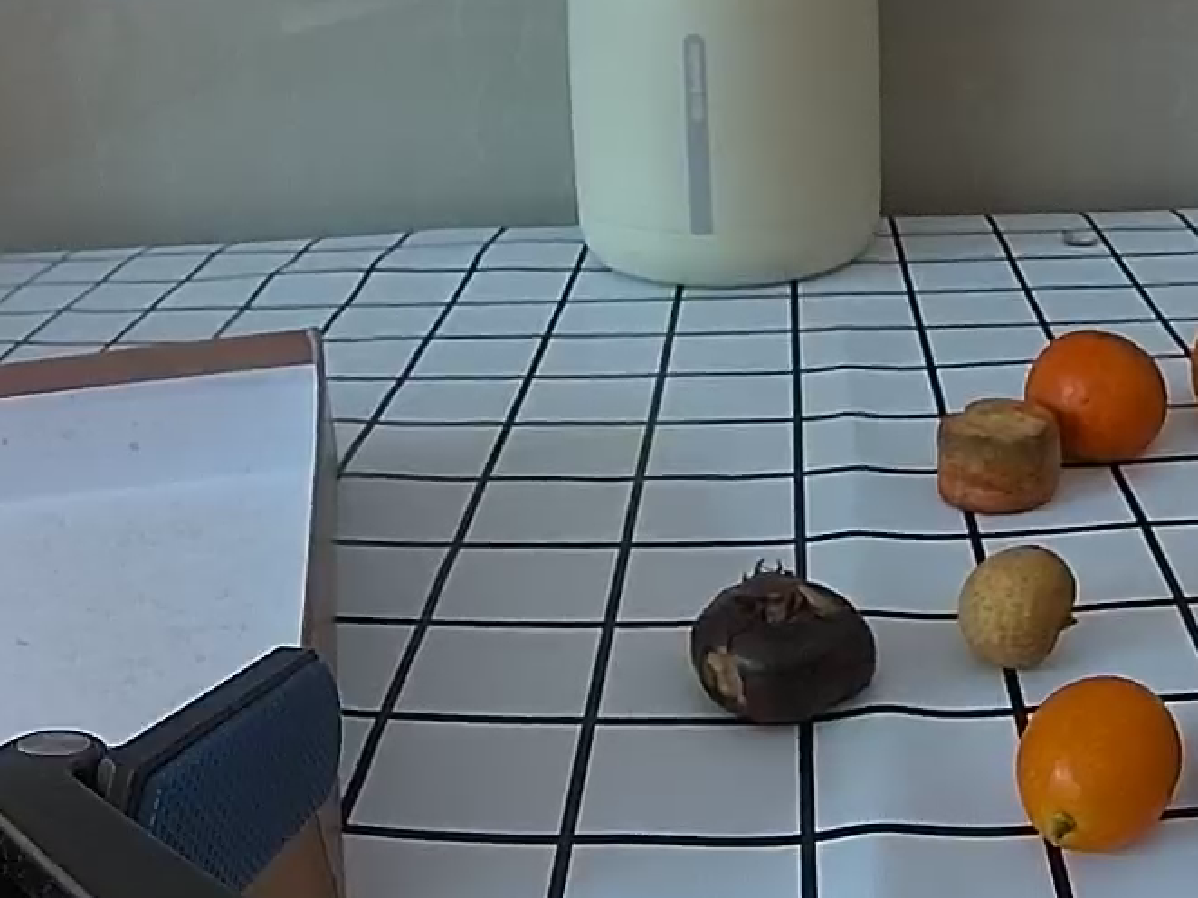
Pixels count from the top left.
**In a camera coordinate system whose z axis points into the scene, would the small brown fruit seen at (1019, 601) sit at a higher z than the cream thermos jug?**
No.

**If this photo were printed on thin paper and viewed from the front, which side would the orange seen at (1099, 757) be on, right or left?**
Right.

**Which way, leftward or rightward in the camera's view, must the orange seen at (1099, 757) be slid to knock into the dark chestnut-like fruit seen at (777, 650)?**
Leftward.

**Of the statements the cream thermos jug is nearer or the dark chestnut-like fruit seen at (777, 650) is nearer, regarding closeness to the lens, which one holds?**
The dark chestnut-like fruit is nearer.

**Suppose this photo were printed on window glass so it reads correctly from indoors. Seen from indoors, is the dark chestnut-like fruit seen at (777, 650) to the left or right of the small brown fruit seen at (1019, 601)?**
Left.

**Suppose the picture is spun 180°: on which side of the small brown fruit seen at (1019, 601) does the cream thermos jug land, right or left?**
Right.

